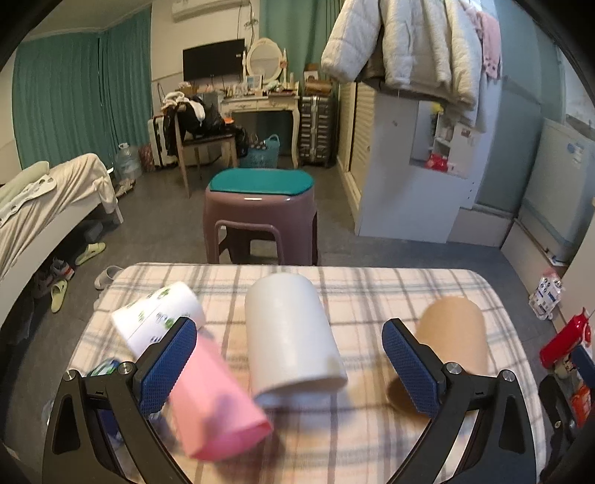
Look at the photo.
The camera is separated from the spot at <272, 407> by 16 cm.
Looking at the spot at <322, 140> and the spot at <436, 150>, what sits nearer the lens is the spot at <436, 150>.
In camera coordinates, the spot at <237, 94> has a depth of 182 cm.
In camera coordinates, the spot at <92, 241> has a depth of 119 cm.
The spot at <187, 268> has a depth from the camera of 29 cm.
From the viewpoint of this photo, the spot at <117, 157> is 189 cm away.
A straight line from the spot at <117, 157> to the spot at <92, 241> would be 135 cm long.
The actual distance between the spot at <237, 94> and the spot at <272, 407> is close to 244 cm.
